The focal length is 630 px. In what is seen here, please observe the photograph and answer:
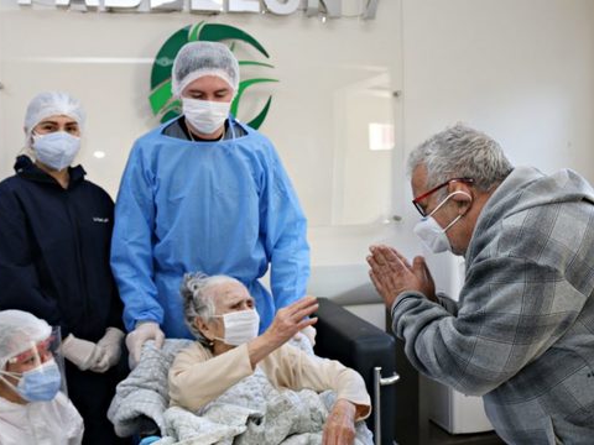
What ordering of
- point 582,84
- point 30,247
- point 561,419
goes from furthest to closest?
1. point 582,84
2. point 30,247
3. point 561,419

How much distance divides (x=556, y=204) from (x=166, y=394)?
1.28 m

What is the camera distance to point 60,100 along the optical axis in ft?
7.55

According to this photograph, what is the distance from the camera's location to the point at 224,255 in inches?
89.6

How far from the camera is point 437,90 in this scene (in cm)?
344

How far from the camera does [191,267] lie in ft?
7.39

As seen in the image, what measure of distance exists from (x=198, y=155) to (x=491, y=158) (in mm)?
1165

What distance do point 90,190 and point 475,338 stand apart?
1.66m

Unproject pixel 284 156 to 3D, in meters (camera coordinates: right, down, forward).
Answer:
(-0.07, -0.34, 3.23)

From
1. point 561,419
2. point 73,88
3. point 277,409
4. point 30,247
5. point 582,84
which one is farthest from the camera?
point 582,84

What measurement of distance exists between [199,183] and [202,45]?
0.49 meters

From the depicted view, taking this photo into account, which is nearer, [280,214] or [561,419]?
[561,419]

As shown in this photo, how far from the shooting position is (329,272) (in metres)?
3.26

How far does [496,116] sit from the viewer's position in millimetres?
3524

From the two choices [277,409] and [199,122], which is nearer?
[277,409]

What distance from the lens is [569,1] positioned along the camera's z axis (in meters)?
3.59

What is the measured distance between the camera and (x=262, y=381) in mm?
1972

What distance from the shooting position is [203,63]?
2223 mm

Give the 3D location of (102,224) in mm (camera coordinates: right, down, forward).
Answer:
(-735, 7, 2386)

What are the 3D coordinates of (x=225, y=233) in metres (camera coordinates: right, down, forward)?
(-0.26, 0.04, 2.28)

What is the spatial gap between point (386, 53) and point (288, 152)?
75cm

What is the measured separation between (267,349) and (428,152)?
721 millimetres

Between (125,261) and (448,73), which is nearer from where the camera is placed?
(125,261)
